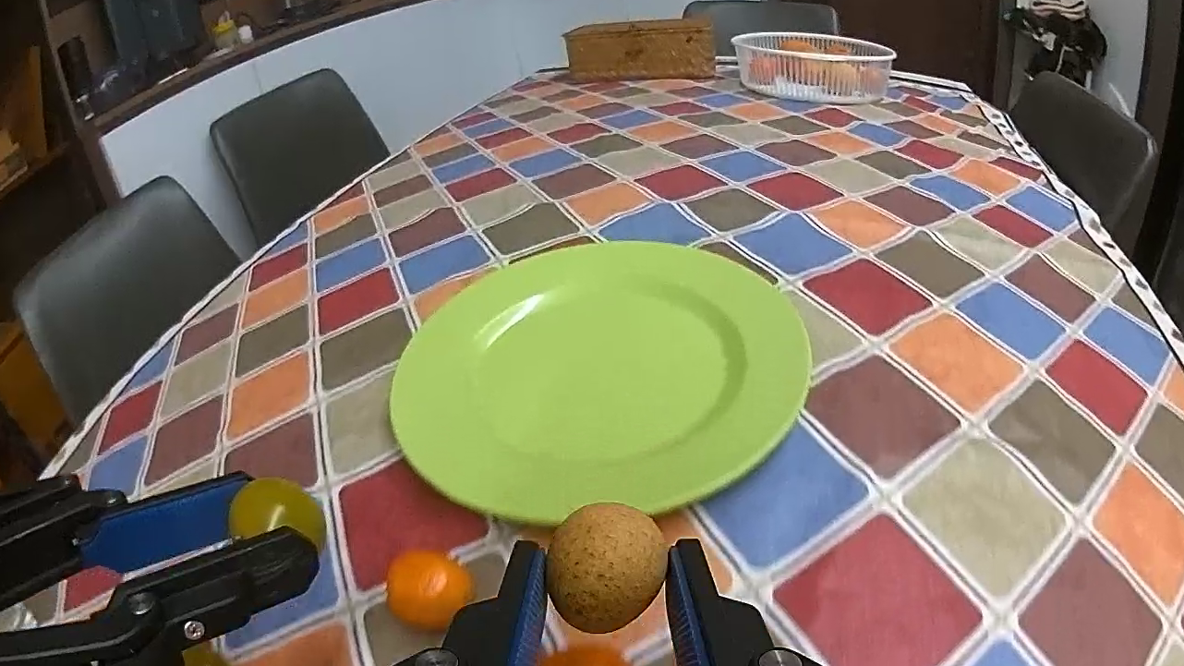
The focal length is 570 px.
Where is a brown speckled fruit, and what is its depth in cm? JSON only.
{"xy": [608, 566], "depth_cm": 10.9}
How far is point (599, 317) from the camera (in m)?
0.337
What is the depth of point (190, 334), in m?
0.430
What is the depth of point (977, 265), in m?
0.352
